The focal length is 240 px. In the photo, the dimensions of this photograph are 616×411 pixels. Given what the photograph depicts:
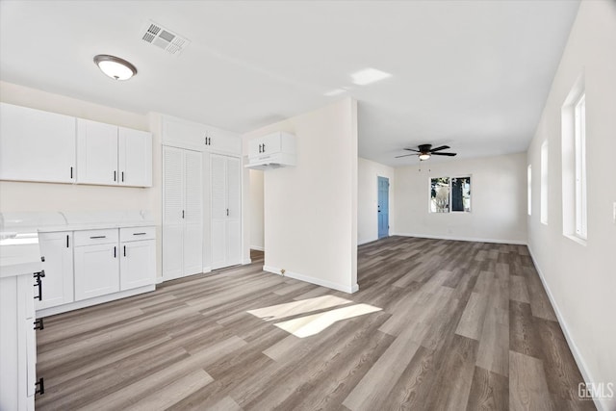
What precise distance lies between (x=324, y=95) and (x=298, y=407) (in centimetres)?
330

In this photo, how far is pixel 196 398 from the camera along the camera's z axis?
4.97ft

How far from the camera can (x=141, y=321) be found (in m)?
2.53

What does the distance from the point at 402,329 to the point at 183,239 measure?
3616mm

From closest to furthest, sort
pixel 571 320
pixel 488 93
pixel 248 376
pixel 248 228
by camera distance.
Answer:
pixel 248 376 → pixel 571 320 → pixel 488 93 → pixel 248 228

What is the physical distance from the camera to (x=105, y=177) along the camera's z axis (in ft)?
11.1

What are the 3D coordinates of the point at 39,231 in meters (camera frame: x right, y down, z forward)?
(-2.91, 0.28, 2.60)

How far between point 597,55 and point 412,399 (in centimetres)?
244

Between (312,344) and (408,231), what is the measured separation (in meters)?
7.88

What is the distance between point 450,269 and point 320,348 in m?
3.55

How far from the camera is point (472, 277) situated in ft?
12.9

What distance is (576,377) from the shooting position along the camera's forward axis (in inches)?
65.4

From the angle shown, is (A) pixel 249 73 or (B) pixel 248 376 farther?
(A) pixel 249 73

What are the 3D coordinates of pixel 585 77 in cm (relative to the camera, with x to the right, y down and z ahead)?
(198, -91, 171)

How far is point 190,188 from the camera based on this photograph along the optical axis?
423 cm

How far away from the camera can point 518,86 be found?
3.03m

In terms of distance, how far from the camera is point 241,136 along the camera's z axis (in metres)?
5.00

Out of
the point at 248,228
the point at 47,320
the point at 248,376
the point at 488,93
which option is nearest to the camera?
the point at 248,376

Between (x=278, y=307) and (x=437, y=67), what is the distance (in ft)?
10.7

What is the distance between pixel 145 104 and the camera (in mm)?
3545

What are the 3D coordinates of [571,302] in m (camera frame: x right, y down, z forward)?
(2.30, 0.85, 2.09)

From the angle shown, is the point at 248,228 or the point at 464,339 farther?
the point at 248,228

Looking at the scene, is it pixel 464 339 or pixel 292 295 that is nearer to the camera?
pixel 464 339
